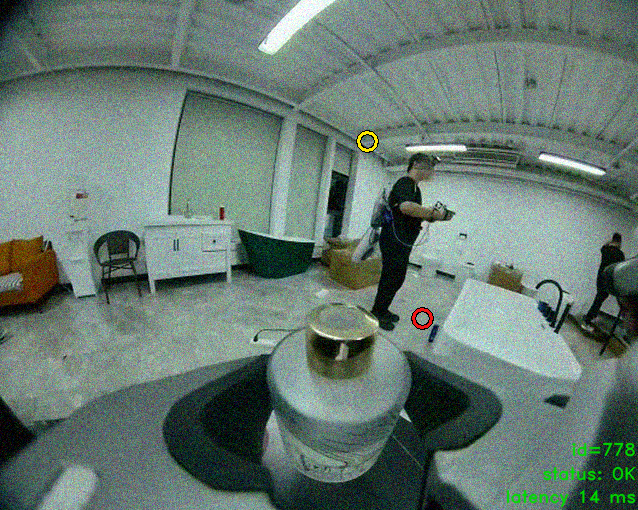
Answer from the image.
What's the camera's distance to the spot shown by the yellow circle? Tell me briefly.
That's 3.60 m.
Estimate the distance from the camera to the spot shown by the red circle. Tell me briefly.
Roughly 1.87 m from the viewpoint.
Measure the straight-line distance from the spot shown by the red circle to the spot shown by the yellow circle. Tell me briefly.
Close to 3.72 m.
